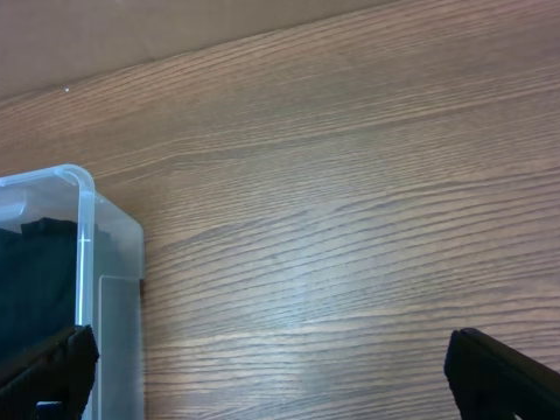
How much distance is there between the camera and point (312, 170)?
445mm

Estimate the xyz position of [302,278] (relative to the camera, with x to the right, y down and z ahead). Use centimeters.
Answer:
(2.5, 7.4, 41.4)

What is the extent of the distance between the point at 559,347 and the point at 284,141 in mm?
351

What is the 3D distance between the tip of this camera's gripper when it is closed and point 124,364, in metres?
0.326

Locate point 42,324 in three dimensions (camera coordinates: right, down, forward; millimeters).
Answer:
(-233, 113, 364)

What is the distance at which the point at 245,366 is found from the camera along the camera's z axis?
1.299ft

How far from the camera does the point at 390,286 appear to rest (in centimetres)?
39.9

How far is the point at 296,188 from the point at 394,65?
0.197 metres

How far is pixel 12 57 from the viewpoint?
47.9 cm

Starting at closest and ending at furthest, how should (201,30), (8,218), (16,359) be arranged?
(16,359)
(8,218)
(201,30)

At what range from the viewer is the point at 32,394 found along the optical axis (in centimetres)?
7.0

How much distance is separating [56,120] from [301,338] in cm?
44.0

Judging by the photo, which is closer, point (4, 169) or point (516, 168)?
point (516, 168)

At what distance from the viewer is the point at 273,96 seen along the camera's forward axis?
479 mm

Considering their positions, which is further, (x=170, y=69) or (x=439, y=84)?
(x=170, y=69)

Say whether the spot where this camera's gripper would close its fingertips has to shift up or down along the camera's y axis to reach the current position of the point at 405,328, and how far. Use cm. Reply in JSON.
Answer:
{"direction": "down", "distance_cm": 8.6}

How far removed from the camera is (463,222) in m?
0.407

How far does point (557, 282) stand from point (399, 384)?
186mm

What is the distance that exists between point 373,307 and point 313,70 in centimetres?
29.7

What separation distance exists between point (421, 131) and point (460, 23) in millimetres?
156

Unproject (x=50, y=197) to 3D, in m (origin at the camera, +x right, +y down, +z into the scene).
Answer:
(-0.221, -0.012, 0.358)

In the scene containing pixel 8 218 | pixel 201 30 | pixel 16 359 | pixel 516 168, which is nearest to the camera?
pixel 16 359

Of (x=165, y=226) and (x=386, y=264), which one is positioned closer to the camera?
(x=386, y=264)

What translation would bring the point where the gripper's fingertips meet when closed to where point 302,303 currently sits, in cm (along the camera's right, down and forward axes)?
(2.7, 6.6, 31.1)

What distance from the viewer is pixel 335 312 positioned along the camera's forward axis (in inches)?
15.72

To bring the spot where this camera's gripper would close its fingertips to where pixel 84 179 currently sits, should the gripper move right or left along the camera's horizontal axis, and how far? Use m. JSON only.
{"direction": "left", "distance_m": 0.171}

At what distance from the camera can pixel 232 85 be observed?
0.492 m
